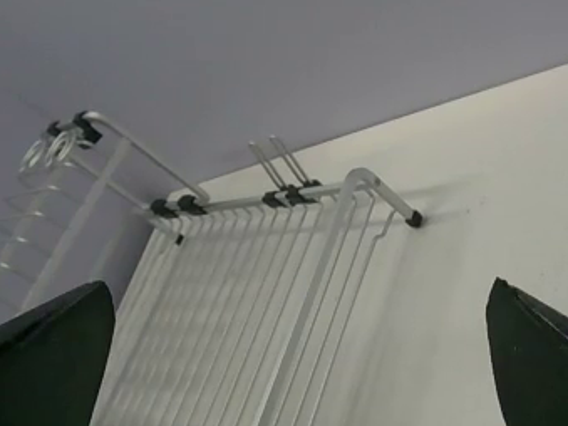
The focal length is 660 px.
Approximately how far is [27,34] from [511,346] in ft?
2.684

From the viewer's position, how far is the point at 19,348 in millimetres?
108

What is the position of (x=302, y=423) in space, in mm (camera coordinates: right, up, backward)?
(17, -188, -587)

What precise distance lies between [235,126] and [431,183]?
1.014ft

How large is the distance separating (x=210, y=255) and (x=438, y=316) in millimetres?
389

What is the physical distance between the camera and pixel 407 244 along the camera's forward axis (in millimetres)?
621

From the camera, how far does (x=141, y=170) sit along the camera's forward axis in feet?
3.374

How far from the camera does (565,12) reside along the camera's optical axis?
56.6 cm

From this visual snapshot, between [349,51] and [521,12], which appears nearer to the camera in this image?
[521,12]

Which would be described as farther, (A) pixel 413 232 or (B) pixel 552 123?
(A) pixel 413 232

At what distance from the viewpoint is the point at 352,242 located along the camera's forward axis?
0.679 metres

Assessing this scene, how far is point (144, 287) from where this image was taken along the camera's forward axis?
942 mm

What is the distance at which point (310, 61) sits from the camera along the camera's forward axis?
71.6 cm

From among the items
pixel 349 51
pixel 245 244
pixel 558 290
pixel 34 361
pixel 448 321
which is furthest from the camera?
pixel 245 244

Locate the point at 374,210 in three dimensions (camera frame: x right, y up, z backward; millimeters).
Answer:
(95, 3, -683)

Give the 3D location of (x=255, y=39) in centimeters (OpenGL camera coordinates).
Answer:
(-3.0, 18.6, -71.1)

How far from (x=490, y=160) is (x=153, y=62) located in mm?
417

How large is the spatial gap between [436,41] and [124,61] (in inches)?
15.06

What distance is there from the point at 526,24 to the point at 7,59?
0.652 m

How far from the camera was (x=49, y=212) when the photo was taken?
89.5cm

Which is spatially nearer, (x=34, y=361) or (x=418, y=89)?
(x=34, y=361)

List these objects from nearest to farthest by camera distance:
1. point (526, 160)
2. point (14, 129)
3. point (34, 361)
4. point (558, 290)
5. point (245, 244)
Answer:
1. point (34, 361)
2. point (558, 290)
3. point (526, 160)
4. point (245, 244)
5. point (14, 129)

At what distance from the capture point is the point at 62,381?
124 millimetres
